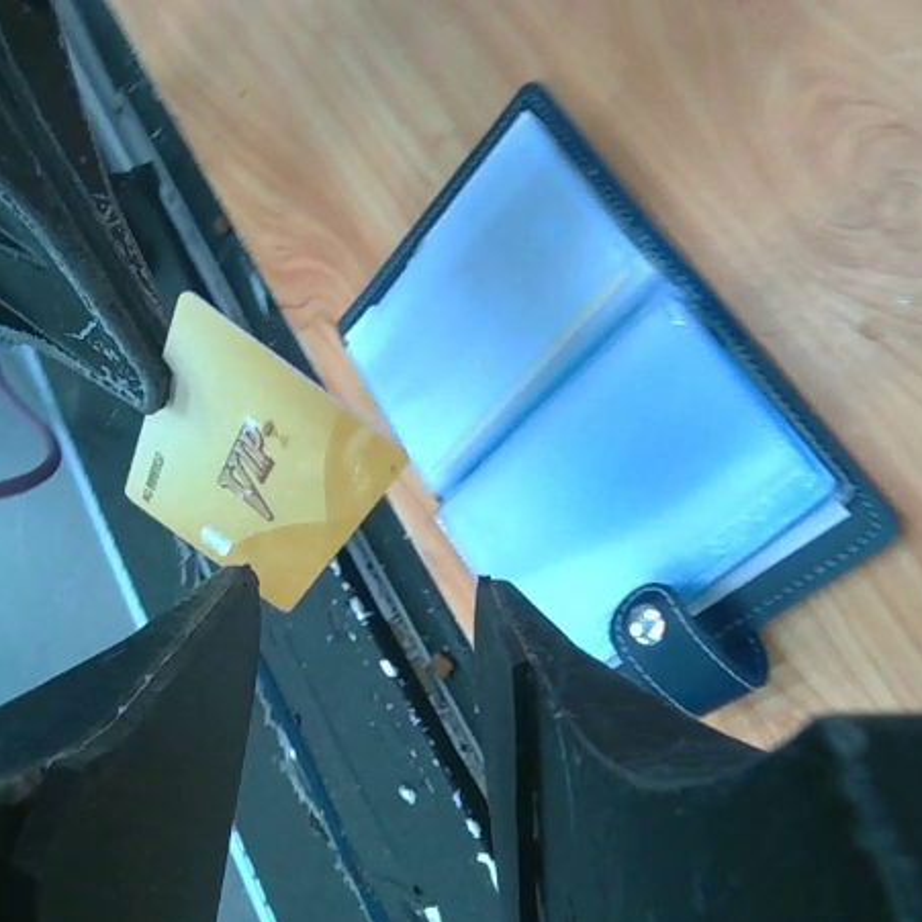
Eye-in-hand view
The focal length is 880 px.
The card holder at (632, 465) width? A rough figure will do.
10 cm.
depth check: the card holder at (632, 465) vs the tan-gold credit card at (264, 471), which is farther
The card holder.
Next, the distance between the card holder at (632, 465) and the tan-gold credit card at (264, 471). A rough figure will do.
10 cm.
